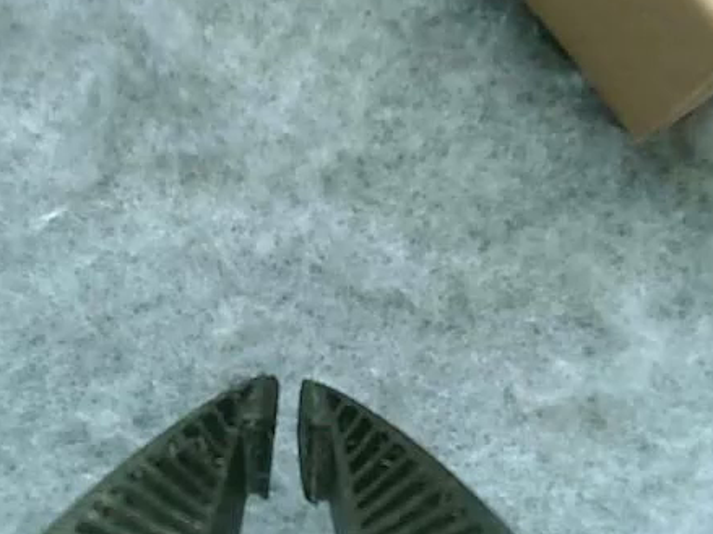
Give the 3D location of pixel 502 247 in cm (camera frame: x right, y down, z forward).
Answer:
(2.8, -0.4, 14.0)

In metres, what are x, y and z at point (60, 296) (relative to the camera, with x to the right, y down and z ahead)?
(-0.057, 0.006, 0.140)

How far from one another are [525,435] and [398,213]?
0.048 m

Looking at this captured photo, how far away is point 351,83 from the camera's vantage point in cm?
14.5

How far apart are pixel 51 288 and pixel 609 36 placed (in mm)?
112

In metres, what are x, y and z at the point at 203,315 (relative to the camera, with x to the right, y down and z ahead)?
(-0.029, 0.009, 0.139)

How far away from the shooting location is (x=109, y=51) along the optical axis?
14.6cm

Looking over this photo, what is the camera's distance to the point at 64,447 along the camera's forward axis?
13.7 cm

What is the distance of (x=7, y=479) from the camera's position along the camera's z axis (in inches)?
5.35

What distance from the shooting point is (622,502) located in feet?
0.440

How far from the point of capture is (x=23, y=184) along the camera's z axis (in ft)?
0.469

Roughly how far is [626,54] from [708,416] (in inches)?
2.64

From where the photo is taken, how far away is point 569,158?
0.143 meters

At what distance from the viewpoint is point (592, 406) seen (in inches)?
5.37

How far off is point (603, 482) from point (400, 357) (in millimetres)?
43

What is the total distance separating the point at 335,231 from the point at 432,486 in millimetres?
57

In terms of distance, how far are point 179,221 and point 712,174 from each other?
0.103 meters

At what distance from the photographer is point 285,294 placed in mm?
140
